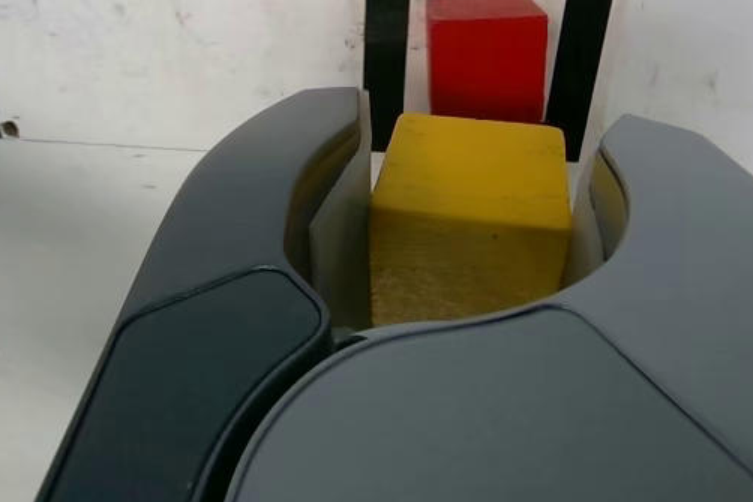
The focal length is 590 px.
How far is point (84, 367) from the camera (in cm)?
33.5
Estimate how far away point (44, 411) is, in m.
0.353
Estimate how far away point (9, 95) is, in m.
0.264
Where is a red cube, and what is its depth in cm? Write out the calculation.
Position in the image: (486, 41)
Opposite edges: (429, 59), (545, 59)
Size in pixels = 545 - 429 = 116 px
Physical size ~ 3.9 cm
Depth = focal length * physical size / size in pixels = 590 * 3.9 / 116 = 19.8 cm
